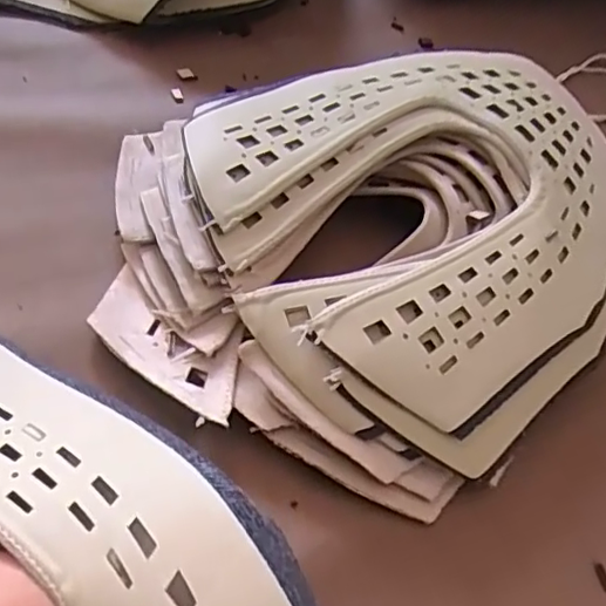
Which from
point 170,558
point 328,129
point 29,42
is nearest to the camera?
point 170,558

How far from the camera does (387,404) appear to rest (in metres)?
0.28

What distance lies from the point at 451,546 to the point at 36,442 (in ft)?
0.56

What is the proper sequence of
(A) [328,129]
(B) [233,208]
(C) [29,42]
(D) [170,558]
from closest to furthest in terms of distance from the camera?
(D) [170,558], (B) [233,208], (A) [328,129], (C) [29,42]

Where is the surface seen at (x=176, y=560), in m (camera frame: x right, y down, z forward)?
(-0.036, 0.071, 0.190)

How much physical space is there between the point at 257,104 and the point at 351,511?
0.646 ft

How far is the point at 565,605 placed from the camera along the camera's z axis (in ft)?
0.96

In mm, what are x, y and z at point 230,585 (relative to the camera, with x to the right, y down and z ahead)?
(-21, 75, 188)

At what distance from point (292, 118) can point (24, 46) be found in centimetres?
17.7

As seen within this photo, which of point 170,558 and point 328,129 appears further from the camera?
point 328,129

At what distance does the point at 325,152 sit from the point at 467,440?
0.472 feet

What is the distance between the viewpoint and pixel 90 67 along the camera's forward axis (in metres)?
0.37

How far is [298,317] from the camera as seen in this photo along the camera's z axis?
279 mm

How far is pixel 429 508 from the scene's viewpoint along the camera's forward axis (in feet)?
0.94

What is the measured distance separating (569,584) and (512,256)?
5.26 inches

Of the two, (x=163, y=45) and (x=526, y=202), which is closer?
(x=526, y=202)

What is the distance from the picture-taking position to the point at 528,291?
12.31 inches

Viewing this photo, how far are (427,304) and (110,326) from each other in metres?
0.14

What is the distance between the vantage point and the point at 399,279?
294 mm

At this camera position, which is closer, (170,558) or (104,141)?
(170,558)

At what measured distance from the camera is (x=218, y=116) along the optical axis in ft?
1.06

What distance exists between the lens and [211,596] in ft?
0.61

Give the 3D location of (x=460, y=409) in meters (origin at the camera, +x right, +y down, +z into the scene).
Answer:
(0.061, 0.040, 0.282)
